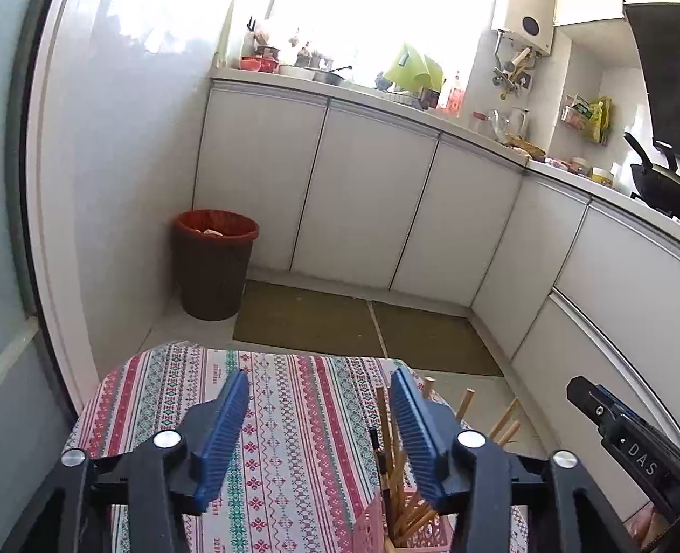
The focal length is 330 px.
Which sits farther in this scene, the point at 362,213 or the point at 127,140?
the point at 362,213

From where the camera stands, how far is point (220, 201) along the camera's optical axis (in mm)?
1100

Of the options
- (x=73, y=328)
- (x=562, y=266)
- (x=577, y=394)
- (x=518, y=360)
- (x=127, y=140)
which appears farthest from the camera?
(x=518, y=360)

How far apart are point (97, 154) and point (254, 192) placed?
2.304ft

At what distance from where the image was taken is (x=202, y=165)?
3.388 ft

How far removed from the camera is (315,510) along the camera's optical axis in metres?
0.326

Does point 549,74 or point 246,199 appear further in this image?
point 549,74

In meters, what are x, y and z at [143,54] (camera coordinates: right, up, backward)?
(-0.353, 0.420, -0.429)

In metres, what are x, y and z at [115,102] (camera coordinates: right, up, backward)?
(-0.372, 0.302, -0.409)

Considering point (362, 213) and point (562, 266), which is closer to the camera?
point (562, 266)

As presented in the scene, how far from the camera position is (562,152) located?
1316 millimetres

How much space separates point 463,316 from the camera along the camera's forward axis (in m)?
1.446

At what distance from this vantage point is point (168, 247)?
0.922 meters

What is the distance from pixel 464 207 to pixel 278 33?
3.940ft

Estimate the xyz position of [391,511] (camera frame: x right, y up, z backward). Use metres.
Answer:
(0.055, -0.233, -0.268)

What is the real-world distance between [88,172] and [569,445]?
50.75 inches

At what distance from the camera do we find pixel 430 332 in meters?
1.285

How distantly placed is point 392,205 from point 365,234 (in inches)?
5.89

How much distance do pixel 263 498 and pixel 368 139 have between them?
41.20 inches

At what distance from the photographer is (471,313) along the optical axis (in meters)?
1.414

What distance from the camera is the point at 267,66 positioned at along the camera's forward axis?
1.025 m

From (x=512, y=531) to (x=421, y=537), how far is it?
0.189 metres

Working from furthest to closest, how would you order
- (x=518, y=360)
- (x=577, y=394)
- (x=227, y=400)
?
(x=518, y=360)
(x=577, y=394)
(x=227, y=400)
